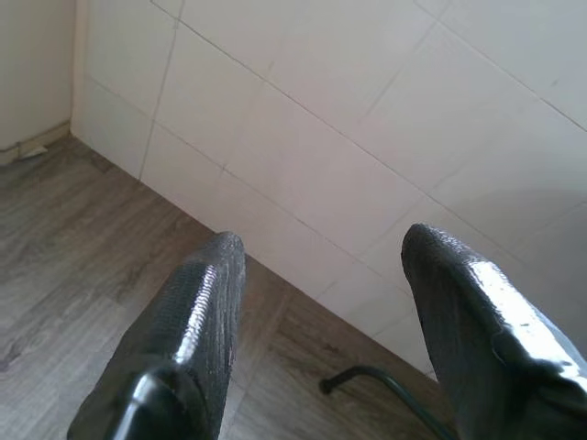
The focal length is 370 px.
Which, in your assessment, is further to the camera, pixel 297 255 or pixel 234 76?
pixel 297 255

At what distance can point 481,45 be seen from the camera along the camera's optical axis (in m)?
0.535

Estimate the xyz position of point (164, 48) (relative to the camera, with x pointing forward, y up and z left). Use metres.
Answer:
(0.722, 0.327, 0.252)

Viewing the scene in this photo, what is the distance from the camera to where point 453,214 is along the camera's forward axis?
705 millimetres

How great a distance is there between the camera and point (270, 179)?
812mm

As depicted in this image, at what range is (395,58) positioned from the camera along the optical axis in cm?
58.1

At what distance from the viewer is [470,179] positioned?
65.1 centimetres

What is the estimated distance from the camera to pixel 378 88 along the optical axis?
2.024 ft

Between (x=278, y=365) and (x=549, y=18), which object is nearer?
(x=549, y=18)

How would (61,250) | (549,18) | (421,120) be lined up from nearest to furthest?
(549,18)
(421,120)
(61,250)

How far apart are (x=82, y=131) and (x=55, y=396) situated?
623 millimetres

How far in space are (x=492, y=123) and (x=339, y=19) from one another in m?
0.291

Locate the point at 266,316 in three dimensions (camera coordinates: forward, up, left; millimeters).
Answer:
(896, -243, 66)

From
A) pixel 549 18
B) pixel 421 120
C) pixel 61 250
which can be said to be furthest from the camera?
pixel 61 250

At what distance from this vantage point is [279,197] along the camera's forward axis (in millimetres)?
831

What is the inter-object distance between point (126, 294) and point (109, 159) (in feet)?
1.253

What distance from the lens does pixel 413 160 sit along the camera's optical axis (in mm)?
669

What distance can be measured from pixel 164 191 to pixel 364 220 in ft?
1.684

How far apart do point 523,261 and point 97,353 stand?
2.675ft

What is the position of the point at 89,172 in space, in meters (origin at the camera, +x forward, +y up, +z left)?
(0.918, 0.107, 0.506)

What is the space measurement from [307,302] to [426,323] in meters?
0.917

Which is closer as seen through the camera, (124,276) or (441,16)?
(441,16)

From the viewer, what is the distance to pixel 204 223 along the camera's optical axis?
0.967 metres
